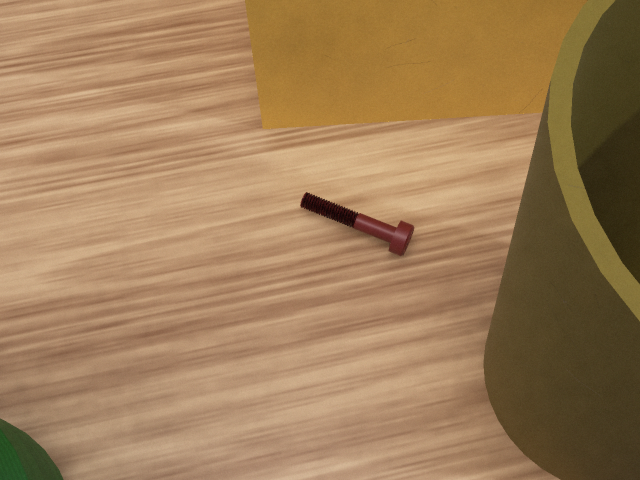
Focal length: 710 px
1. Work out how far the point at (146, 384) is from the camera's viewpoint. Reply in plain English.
The depth at the point at (146, 384) is 18.8 cm.
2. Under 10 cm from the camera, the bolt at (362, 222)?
No.
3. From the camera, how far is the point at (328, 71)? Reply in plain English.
From the lens, the point at (328, 71) is about 20.0 cm away.
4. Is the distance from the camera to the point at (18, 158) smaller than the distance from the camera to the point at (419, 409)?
No.
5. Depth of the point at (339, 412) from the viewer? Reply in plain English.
The point at (339, 412) has a depth from the camera of 18.4 cm.
